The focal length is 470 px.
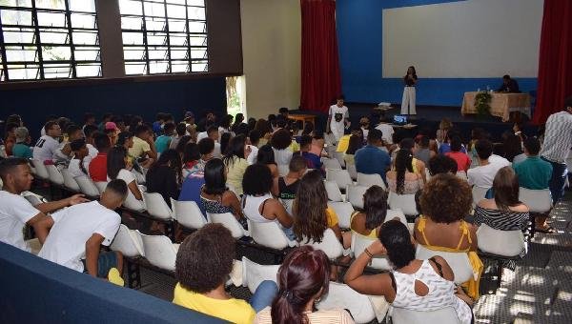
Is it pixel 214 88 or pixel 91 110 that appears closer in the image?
pixel 91 110

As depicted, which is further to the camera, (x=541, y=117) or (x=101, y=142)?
(x=541, y=117)

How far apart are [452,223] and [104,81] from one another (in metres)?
9.44

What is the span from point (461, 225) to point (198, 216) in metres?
2.24

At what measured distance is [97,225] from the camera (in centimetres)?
291

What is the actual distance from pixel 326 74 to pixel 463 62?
4.04 meters

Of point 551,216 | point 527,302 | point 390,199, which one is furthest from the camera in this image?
point 551,216

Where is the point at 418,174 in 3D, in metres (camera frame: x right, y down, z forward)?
(1.34, 0.13, 4.80)

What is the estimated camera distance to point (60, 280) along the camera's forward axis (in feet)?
6.91

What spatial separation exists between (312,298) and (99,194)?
14.3 ft

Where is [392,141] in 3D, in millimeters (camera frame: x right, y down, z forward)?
(1886, -364, 8398)

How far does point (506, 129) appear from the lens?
1007 cm

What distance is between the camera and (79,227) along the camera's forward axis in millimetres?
2893

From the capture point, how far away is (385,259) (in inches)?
137

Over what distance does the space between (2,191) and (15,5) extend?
7.54 m

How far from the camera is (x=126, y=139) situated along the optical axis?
6.16 m

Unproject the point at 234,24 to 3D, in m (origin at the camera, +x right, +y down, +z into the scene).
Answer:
(-1.42, -3.83, 13.16)

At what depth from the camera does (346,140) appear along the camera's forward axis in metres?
7.02

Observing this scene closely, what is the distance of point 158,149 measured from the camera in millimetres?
7242

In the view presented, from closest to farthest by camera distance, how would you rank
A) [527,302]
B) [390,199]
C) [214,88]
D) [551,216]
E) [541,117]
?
[527,302], [390,199], [551,216], [541,117], [214,88]

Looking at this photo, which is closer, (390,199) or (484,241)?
(484,241)

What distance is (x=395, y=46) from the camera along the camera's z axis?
13.8 metres

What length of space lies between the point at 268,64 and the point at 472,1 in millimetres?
5862
